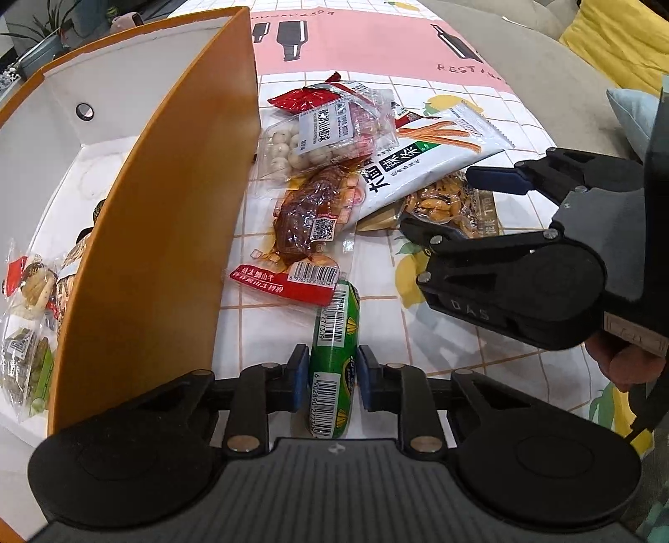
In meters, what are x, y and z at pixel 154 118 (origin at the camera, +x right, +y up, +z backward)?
(-0.059, 0.052, -0.079)

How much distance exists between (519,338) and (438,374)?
70 mm

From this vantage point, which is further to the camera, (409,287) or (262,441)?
(409,287)

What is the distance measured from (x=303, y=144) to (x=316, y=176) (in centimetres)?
2.7

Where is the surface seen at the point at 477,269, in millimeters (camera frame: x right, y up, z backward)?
(60, 4, -123)

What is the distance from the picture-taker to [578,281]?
8.7cm

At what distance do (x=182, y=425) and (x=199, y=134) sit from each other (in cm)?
11.4

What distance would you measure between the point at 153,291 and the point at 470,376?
0.108m

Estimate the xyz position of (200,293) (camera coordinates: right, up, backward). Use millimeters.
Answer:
(-65, -7, -139)

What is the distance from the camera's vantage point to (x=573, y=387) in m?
0.162

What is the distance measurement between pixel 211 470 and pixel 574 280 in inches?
4.86

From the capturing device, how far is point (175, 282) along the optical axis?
110 millimetres

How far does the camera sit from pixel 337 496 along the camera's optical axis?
1.80 inches

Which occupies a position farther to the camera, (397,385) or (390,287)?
(390,287)

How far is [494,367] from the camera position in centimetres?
16.8

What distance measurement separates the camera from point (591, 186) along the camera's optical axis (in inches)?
4.48

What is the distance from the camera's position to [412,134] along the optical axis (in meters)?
0.193

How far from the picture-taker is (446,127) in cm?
18.5

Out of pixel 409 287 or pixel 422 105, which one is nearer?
pixel 409 287

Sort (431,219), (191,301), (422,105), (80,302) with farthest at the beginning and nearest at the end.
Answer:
(422,105), (431,219), (191,301), (80,302)

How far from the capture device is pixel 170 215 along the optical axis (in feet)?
0.332

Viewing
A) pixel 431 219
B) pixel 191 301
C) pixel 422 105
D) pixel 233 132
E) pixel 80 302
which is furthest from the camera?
pixel 422 105

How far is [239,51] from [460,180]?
6.71 inches
